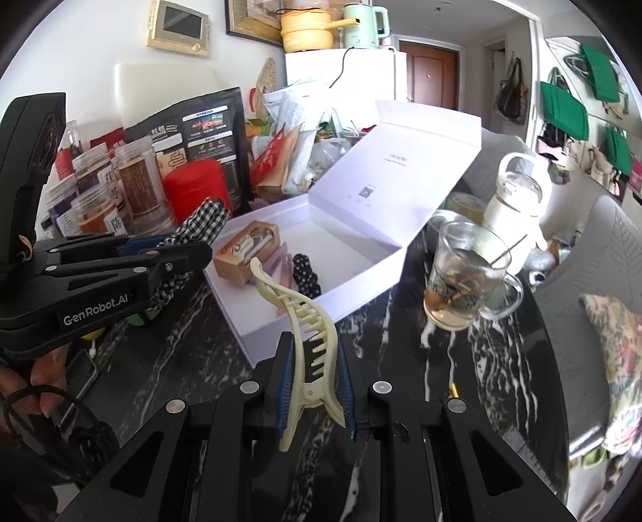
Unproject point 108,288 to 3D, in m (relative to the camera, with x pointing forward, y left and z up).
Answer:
(0.074, 0.084, -0.006)

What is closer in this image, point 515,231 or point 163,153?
point 515,231

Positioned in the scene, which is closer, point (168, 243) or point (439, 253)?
point (168, 243)

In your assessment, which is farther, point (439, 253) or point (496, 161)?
point (496, 161)

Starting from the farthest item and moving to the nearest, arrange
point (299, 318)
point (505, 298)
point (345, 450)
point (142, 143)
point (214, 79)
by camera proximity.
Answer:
point (214, 79) > point (505, 298) > point (142, 143) > point (345, 450) > point (299, 318)

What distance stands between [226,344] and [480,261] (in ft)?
1.035

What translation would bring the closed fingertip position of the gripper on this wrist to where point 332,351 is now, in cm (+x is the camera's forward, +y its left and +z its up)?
(-2.3, -0.6, 0.2)

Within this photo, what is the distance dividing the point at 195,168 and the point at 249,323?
9.87 inches

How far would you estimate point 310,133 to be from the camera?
449mm

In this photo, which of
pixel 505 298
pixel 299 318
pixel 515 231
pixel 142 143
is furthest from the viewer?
pixel 505 298

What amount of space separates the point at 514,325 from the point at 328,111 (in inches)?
24.85

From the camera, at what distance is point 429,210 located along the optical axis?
0.976ft

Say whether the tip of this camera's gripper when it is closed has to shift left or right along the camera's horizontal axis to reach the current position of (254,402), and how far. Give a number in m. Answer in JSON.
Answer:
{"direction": "left", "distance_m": 0.021}

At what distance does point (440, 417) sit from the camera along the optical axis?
0.205ft

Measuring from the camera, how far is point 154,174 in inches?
10.35

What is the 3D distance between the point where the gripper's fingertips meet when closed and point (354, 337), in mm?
155

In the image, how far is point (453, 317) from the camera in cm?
24.8

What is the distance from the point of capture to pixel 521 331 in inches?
9.78

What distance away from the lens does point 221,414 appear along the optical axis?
0.205ft

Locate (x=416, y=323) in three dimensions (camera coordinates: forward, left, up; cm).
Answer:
(28.1, -12.3, -6.1)

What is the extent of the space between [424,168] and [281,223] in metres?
0.264

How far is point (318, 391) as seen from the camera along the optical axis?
0.099 meters

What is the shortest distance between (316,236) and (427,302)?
22.2 cm

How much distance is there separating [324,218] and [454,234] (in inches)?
9.22

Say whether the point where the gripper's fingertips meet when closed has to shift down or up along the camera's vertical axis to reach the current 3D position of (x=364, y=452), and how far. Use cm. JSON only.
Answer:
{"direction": "down", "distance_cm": 12.3}

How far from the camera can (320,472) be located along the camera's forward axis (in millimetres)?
164

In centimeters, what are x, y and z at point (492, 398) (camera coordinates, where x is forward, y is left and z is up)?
(19.2, -19.2, -13.5)
